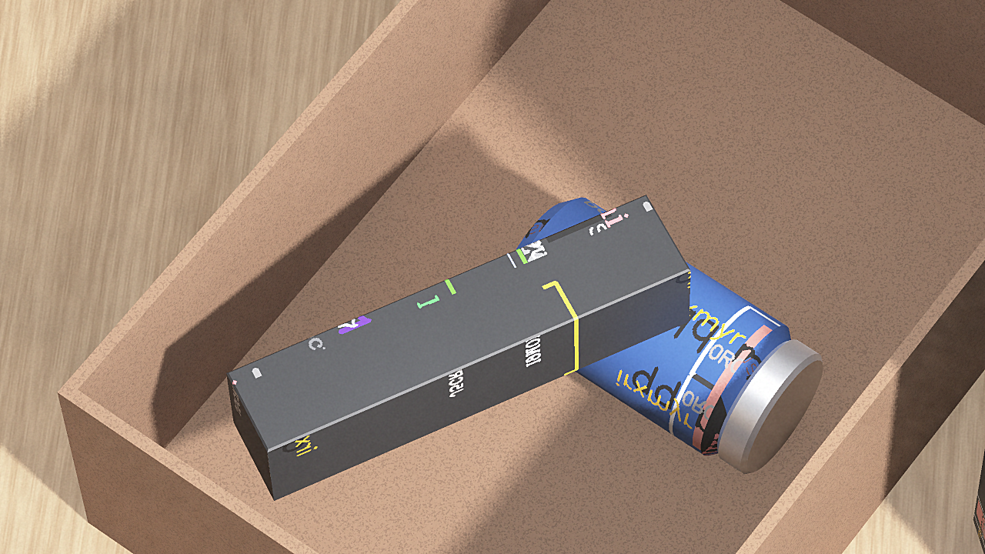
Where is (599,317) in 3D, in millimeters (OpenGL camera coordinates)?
(42, -16, -1831)

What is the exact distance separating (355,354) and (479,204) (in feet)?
0.57

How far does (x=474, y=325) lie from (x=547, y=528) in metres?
0.12

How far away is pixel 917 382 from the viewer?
6.030 feet

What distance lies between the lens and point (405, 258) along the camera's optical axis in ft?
6.43

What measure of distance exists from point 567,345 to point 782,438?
11.6cm

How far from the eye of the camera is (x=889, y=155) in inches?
77.85

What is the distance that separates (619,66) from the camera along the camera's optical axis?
2001 millimetres

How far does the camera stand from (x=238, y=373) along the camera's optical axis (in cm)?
181.4

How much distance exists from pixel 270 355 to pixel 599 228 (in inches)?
5.62

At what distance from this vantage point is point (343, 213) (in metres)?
1.95

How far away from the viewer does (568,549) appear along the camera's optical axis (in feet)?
6.21

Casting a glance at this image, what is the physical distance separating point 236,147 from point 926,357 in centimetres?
33.8

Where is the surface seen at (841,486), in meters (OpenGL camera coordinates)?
(0.138, -0.083, -1.825)

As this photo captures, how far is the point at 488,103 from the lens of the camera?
78.50 inches

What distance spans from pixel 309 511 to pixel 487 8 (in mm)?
230

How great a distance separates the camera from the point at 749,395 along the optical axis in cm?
185.9

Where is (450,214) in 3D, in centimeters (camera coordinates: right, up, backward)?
(-1.8, 2.7, -196.8)

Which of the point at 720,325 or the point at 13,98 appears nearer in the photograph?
the point at 720,325
